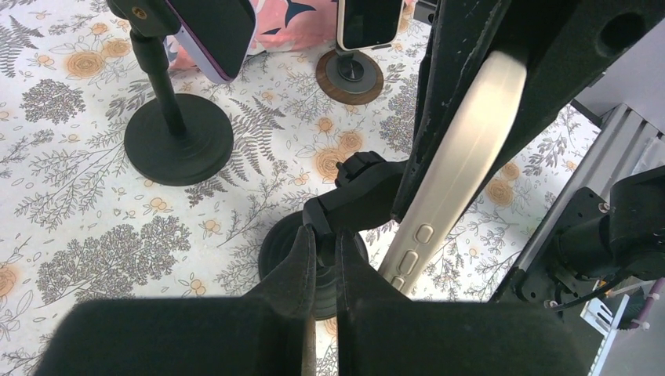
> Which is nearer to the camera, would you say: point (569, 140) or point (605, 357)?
point (605, 357)
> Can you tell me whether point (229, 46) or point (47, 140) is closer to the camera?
point (229, 46)
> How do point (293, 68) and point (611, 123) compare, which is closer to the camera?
point (293, 68)
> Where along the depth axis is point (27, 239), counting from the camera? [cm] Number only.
31.0
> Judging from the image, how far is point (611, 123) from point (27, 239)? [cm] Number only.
77.5
